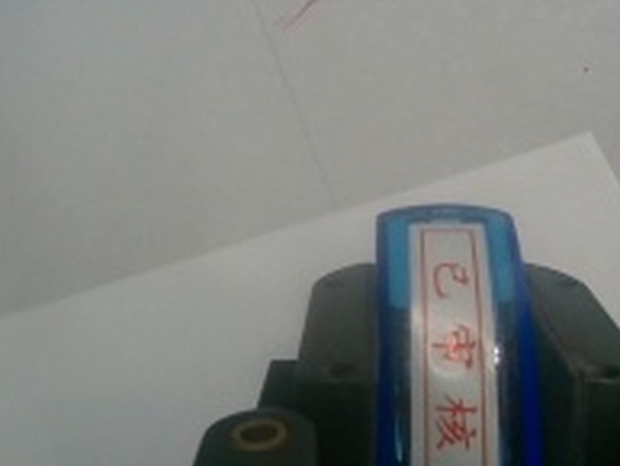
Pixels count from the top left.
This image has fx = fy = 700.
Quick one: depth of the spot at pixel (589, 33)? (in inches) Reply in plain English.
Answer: Depth: 6.7 inches.
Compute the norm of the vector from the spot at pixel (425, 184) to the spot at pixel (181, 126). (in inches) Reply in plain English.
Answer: The distance is about 2.4 inches.
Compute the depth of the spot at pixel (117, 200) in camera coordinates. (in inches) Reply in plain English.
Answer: The spot at pixel (117, 200) sits about 6.5 inches away.
